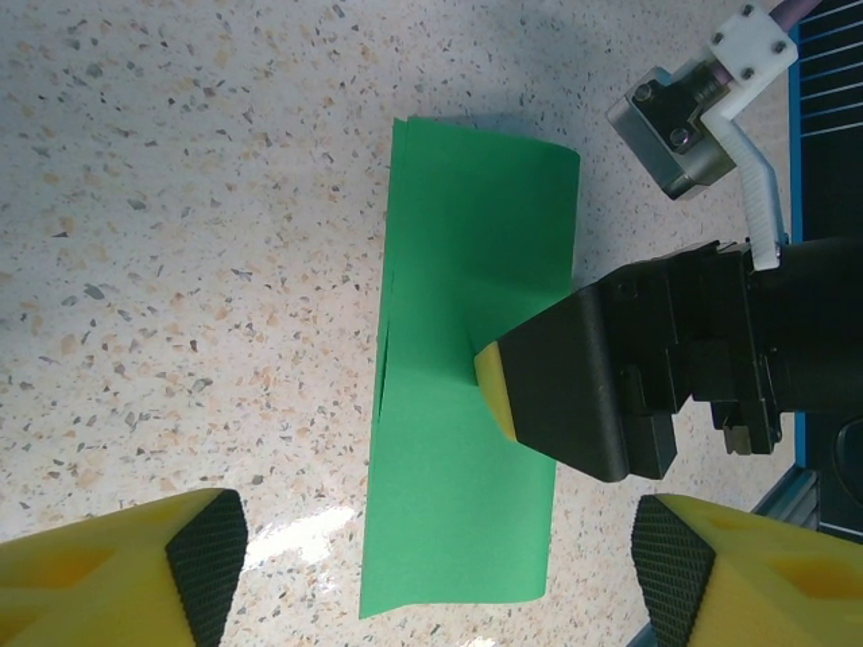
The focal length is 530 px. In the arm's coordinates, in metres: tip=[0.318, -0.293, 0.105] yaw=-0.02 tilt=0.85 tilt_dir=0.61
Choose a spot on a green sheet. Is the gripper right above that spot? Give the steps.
Green sheet: pixel (480, 221)
Spot straight below the gripper: (236, 428)
Offset right in the picture: about 0.101 m
Offset up in the picture: about 0.076 m
Picture right, in the arm's axes = (cos(yaw), sin(yaw)) = (cos(-0.02), sin(-0.02)) = (1.000, -0.020)
Picture up, in the arm's axes = (-sin(yaw), cos(yaw)) = (0.020, 1.000)
Move = offset right * picture right + offset up * picture up = 0.101 * (1.000, -0.020) + 0.076 * (0.020, 1.000) = (0.103, 0.074) m
New position = tip + move = (0.318, -0.293) + (0.103, 0.074) = (0.421, -0.219) m
Length of the move = sqrt(0.103^2 + 0.074^2) = 0.127 m
Lined up (within 0.02 m)? 0.127 >= 0.02, so no
